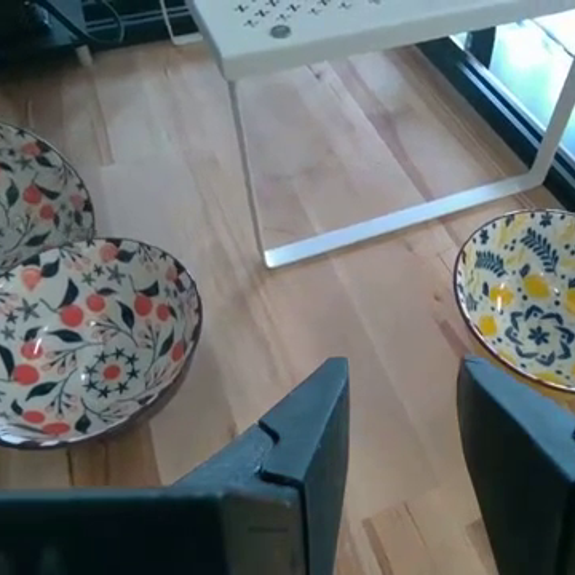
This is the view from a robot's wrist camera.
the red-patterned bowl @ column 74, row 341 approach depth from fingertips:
6.6 inches
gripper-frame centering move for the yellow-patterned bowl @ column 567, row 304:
4.7 inches to the right, 2.6 inches down
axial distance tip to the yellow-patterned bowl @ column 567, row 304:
8.0 inches
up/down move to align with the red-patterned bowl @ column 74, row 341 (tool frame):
3.0 inches down
